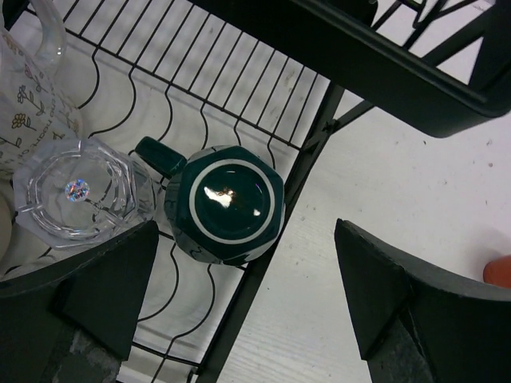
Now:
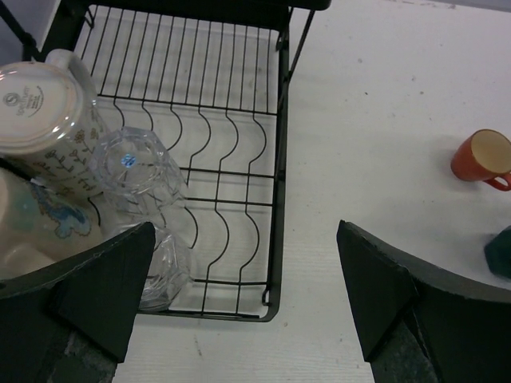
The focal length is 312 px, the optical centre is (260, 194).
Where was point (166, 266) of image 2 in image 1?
hidden
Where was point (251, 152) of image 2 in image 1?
hidden
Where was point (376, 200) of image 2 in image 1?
hidden
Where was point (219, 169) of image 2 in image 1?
hidden
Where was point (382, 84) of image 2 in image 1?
[447, 141]
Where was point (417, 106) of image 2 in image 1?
[477, 183]
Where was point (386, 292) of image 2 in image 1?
on the gripper
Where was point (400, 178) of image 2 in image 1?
hidden
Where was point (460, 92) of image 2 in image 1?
out of view
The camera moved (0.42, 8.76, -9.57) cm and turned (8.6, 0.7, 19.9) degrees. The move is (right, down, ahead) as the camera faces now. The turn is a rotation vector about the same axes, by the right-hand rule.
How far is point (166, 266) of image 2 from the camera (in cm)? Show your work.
Match in image 1: hidden, so can't triangulate
Estimated depth: about 24.7 cm
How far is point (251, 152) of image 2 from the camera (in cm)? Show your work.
Match in image 1: hidden, so can't triangulate
Estimated depth: about 40.1 cm
